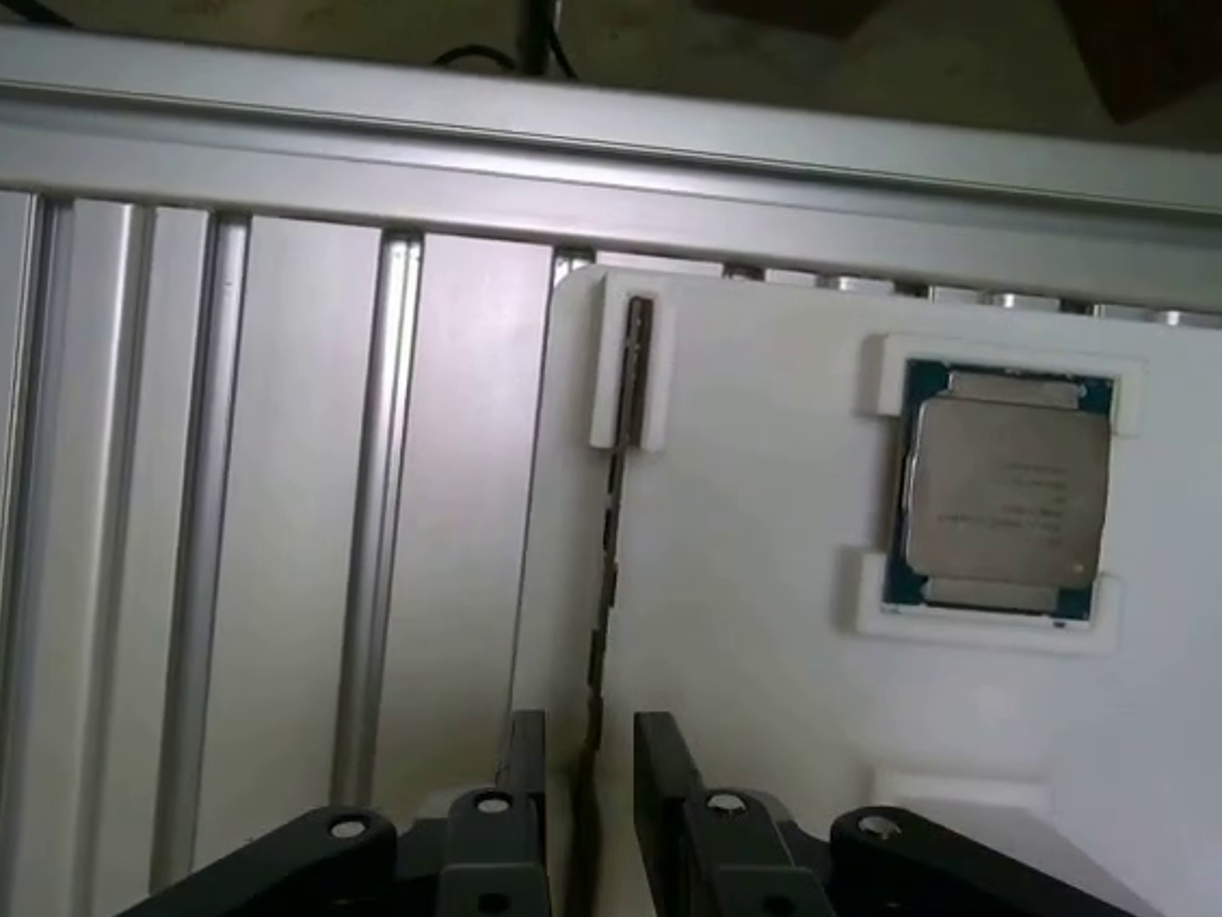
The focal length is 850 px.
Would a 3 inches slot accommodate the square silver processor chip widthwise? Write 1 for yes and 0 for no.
1
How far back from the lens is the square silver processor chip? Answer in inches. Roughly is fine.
7 inches
